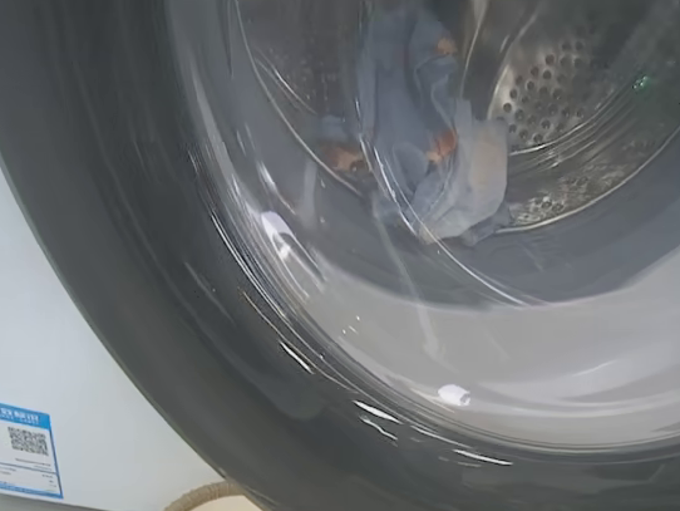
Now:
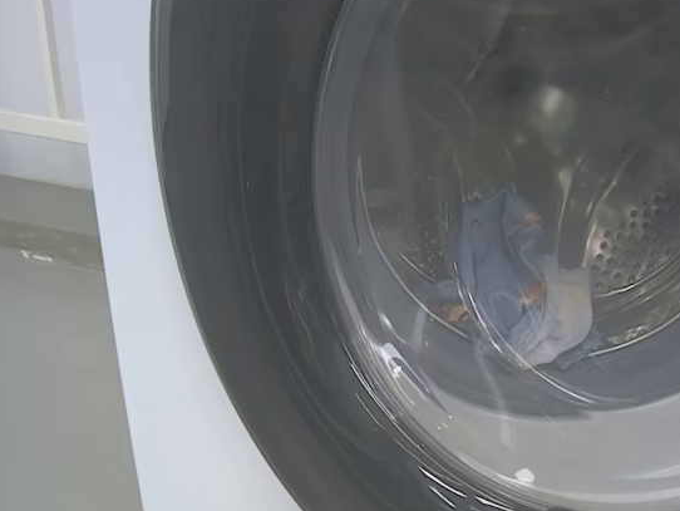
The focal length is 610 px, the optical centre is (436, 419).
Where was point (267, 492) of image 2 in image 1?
[106, 374]
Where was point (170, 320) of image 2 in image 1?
out of view
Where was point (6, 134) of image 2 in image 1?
out of view
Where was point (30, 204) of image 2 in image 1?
out of view
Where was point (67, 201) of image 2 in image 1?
out of view
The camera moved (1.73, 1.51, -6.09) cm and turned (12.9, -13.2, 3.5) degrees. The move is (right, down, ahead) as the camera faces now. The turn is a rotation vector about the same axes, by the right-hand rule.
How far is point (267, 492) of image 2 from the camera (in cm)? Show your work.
Same point in image 1: (106, 374)
Lens distortion: small
Without the rotation = (106, 374) rotated by (-12.9, 13.2, -3.5) degrees = (270, 525)
Shift in y = 525 - 492 = 33 px
Pixels from centre = 525 - 419 = 106 px
Depth = (focal length * move down - pixels from centre * move ahead) / shift = (610 * 1.51 - 106 * (-6.09)) / 33 = (921.1 - (-645.54)) / 33 = 1566.64 / 33 = 47.5 cm
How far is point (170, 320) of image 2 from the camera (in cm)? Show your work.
Same point in image 1: out of view, so can't triangulate
Depth by eye ~ 40.9 cm
